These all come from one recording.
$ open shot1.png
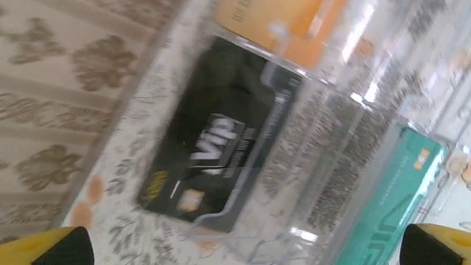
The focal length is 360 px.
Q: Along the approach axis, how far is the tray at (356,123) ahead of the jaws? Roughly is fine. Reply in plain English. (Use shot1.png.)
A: That'd be 0.14 m.
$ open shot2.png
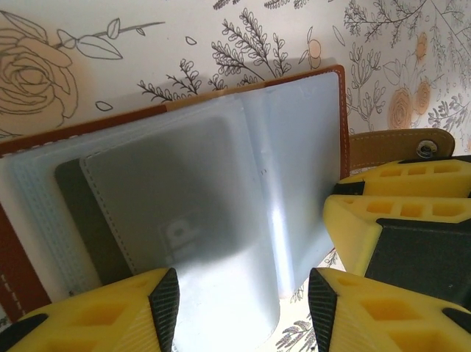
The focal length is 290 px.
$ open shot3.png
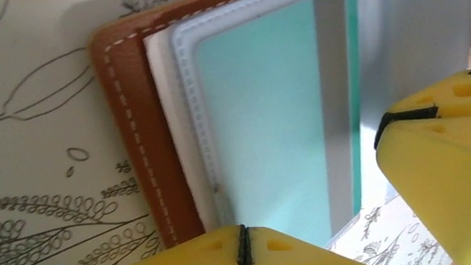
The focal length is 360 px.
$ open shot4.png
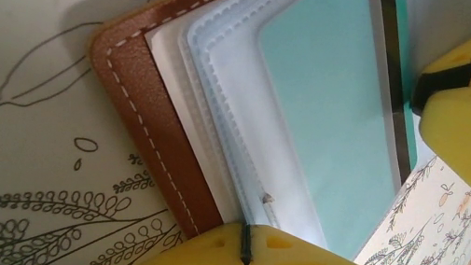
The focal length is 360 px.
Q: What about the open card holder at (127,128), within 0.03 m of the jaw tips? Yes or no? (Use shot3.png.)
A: No
